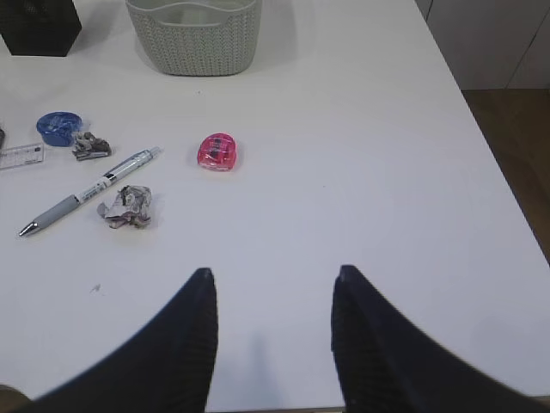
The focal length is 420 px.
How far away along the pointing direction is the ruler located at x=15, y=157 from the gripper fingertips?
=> 313 millimeters.
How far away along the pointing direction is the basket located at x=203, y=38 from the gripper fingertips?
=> 404 millimeters.
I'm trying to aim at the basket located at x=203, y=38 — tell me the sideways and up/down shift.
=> 69 millimeters to the left and 32 millimeters up, roughly.
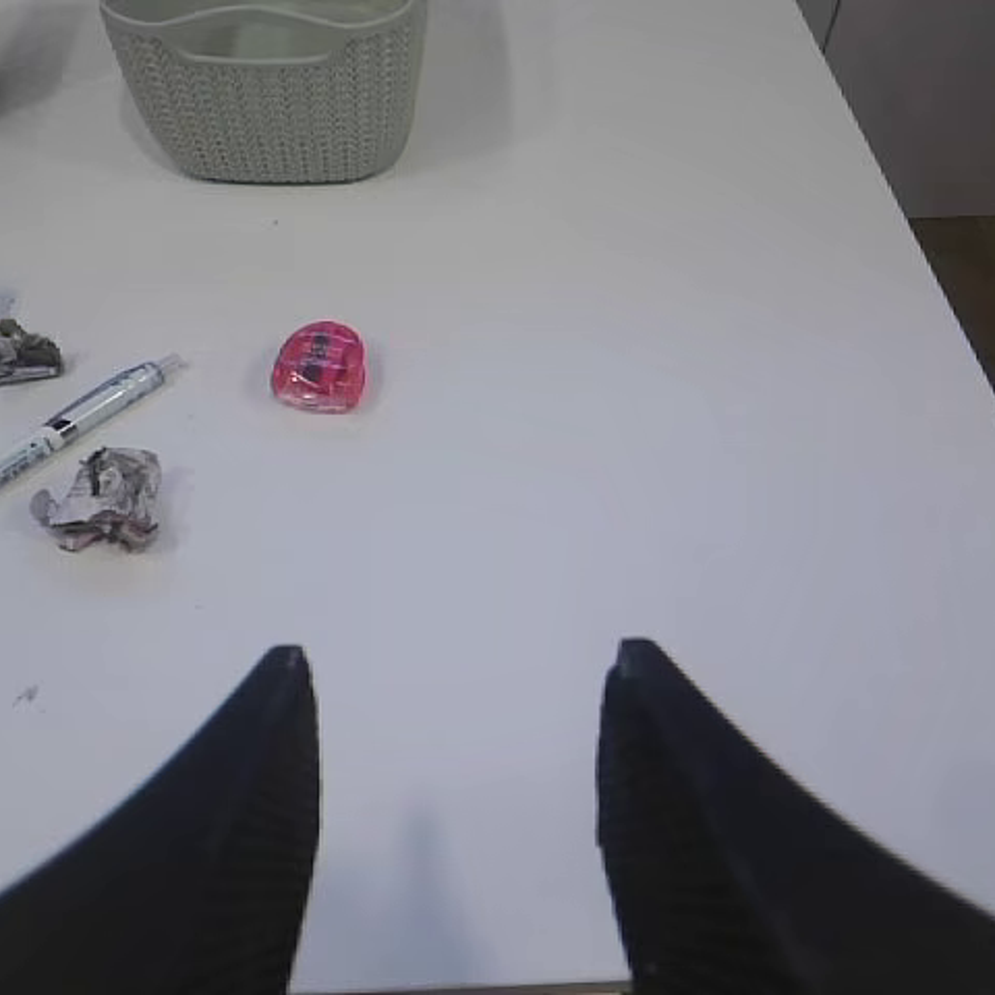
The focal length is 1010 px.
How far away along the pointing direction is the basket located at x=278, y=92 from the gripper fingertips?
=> 403 millimeters.
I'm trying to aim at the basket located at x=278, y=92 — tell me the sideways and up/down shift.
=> 73 millimeters to the left and 32 millimeters up, roughly.
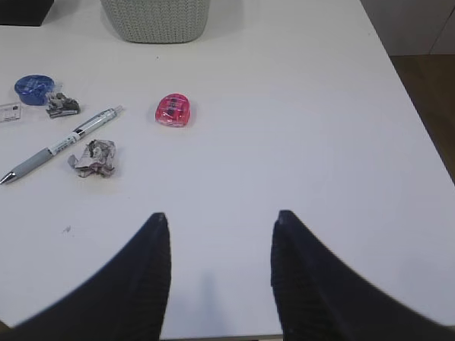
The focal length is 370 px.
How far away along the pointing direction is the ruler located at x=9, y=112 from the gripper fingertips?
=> 314 millimeters.
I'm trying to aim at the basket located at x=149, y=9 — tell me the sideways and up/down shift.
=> 80 millimeters to the left and 32 millimeters up, roughly.
